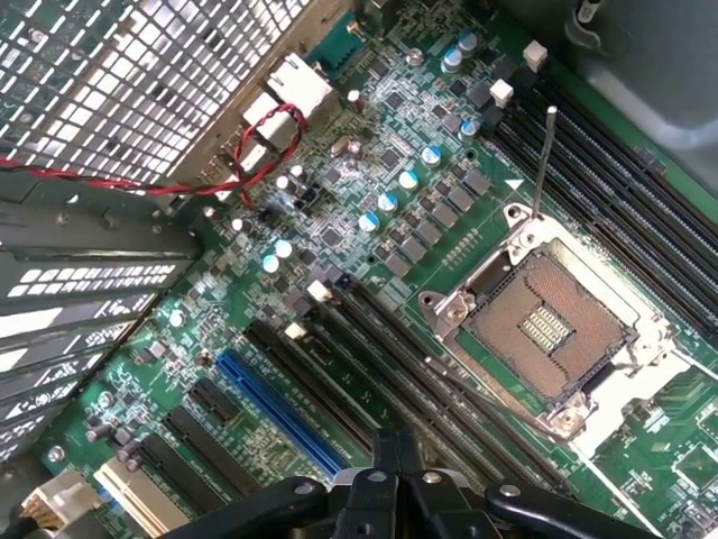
As the crow flies, the processor chip @ (554, 334) to the motherboard @ (389, 264) is 8.2 centimetres.
The width of the processor chip @ (554, 334) is 5.9 centimetres.
